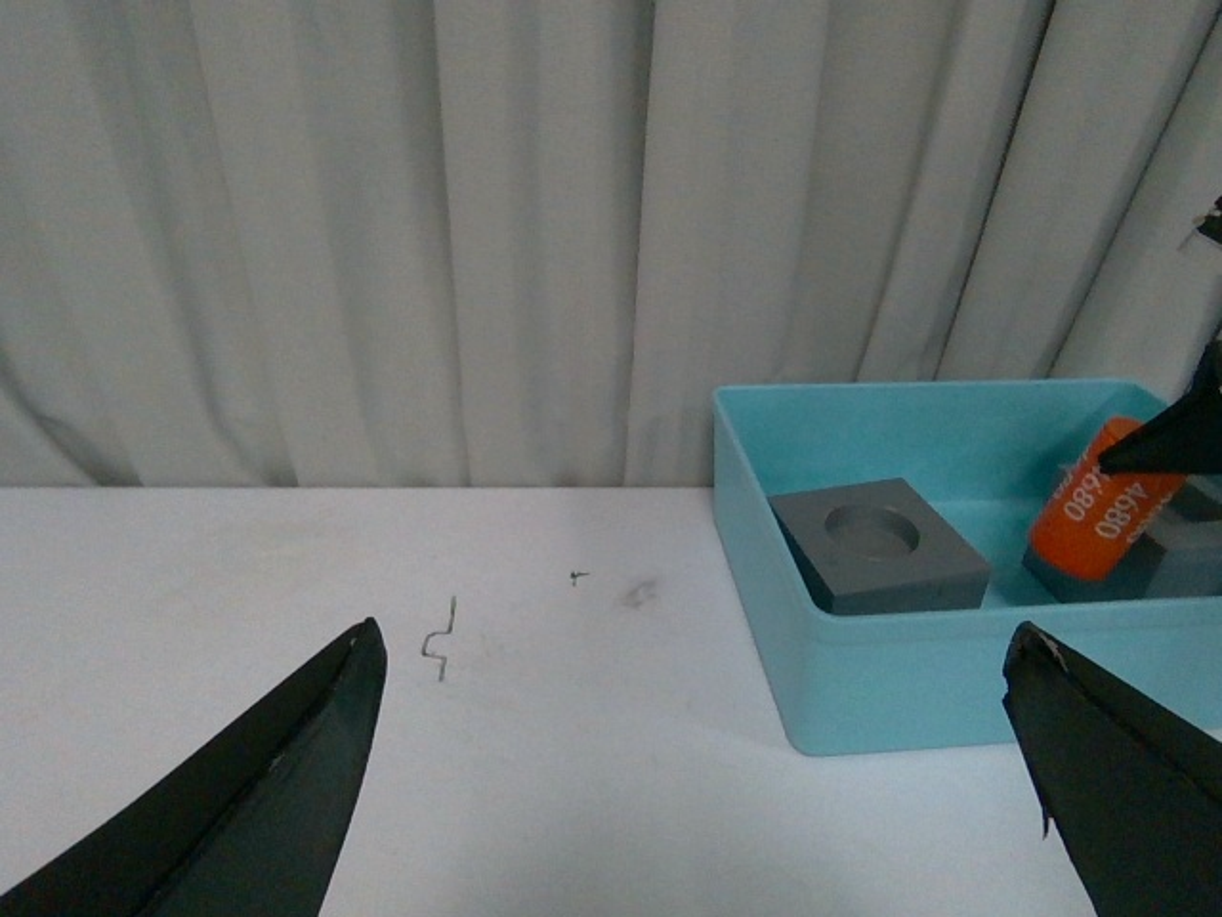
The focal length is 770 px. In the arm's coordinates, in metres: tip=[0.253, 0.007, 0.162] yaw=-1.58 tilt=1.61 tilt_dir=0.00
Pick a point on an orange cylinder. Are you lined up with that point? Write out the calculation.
Orange cylinder: pixel (1096, 514)
Spot straight below the gripper: below the image
Error right in the image: about 0.265 m
Error up in the image: about 0.279 m
Image right, in the arm's axes = (cos(yaw), sin(yaw)) = (cos(-1.58), sin(-1.58)) = (-0.009, -1.000)
Image up, in the arm's axes = (-sin(yaw), cos(yaw)) = (1.000, -0.009)
Move = error right * image right + error up * image up = 0.265 * (-0.009, -1.000) + 0.279 * (1.000, -0.009) = (0.277, -0.268) m
Target = tip + move = (0.253, 0.007) + (0.277, -0.268) = (0.530, -0.261) m
Length of the move = sqrt(0.277^2 + (-0.268)^2) = 0.385 m
Lined up (within 0.02 m)? 0.385 >= 0.02, so no
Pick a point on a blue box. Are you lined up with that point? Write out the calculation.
Blue box: pixel (875, 682)
Spot straight below the gripper: below the image
Error right in the image: about 0.122 m
Error up in the image: about 0.189 m
Image right, in the arm's axes = (cos(yaw), sin(yaw)) = (cos(-1.58), sin(-1.58)) = (-0.009, -1.000)
Image up, in the arm's axes = (-sin(yaw), cos(yaw)) = (1.000, -0.009)
Move = error right * image right + error up * image up = 0.122 * (-0.009, -1.000) + 0.189 * (1.000, -0.009) = (0.188, -0.124) m
Target = tip + move = (0.253, 0.007) + (0.188, -0.124) = (0.441, -0.117) m
Length of the move = sqrt(0.188^2 + (-0.124)^2) = 0.225 m
Lined up (within 0.02 m)? 0.225 >= 0.02, so no
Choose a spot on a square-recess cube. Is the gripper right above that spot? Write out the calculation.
Square-recess cube: pixel (875, 553)
Spot straight below the gripper: below the image
Error right in the image: about 0.143 m
Error up in the image: about 0.268 m
Image right, in the arm's axes = (cos(yaw), sin(yaw)) = (cos(-1.58), sin(-1.58)) = (-0.009, -1.000)
Image up, in the arm's axes = (-sin(yaw), cos(yaw)) = (1.000, -0.009)
Move = error right * image right + error up * image up = 0.143 * (-0.009, -1.000) + 0.268 * (1.000, -0.009) = (0.267, -0.145) m
Target = tip + move = (0.253, 0.007) + (0.267, -0.145) = (0.520, -0.138) m
Length of the move = sqrt(0.267^2 + (-0.145)^2) = 0.304 m
Lined up (within 0.02 m)? 0.304 >= 0.02, so no
